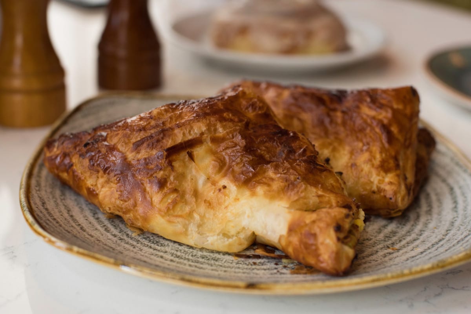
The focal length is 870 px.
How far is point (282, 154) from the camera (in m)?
0.446
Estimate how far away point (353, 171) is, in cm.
47.8
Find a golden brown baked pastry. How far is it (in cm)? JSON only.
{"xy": [216, 178], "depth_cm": 44.1}
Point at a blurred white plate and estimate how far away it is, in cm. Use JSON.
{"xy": [204, 48], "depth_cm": 66.0}
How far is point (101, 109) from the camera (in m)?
0.546
